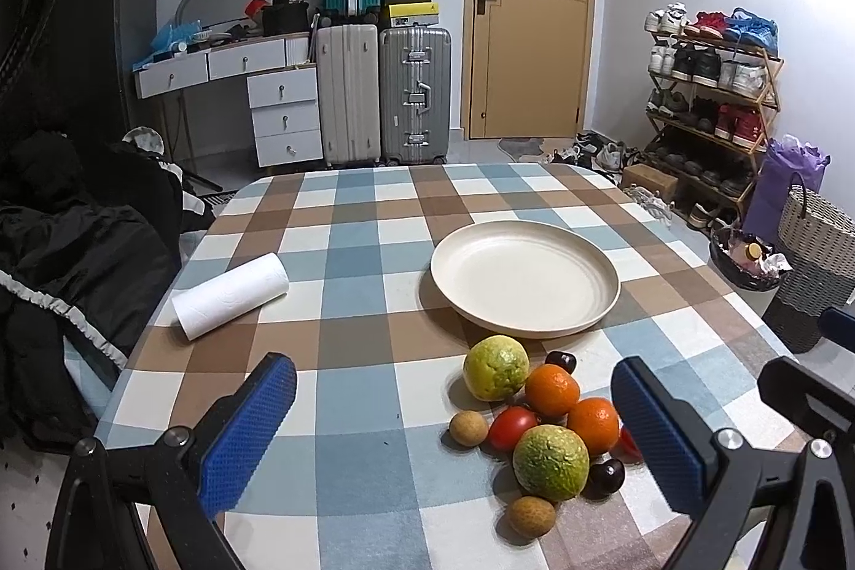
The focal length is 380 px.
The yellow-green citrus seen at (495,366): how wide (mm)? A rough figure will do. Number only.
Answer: 51
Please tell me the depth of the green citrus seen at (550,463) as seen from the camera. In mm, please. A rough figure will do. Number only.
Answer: 185
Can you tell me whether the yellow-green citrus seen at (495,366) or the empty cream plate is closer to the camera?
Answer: yellow-green citrus
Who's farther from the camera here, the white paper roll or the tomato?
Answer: white paper roll
